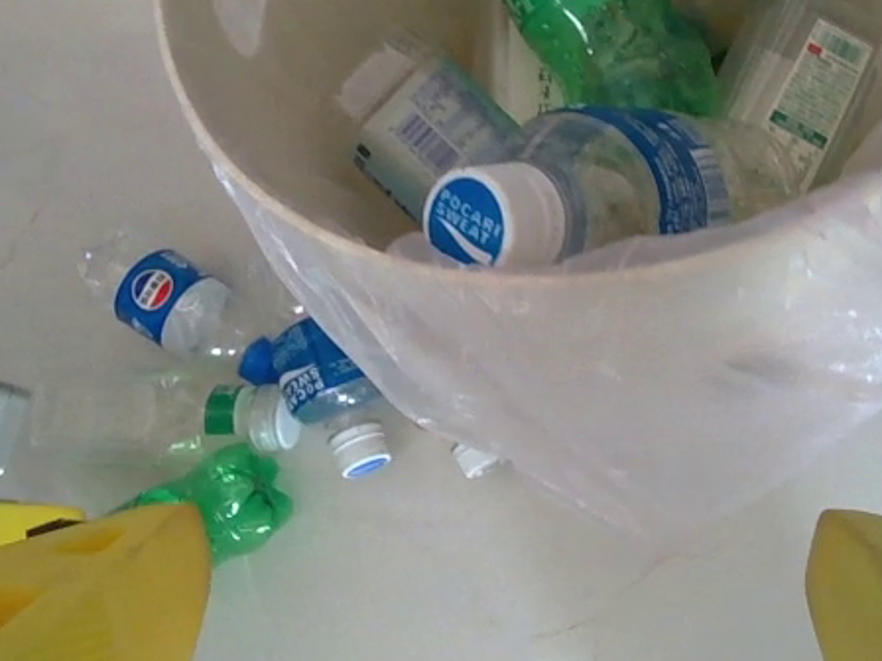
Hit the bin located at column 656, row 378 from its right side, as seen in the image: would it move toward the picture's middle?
Yes
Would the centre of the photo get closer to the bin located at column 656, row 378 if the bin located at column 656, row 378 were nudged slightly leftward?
Yes
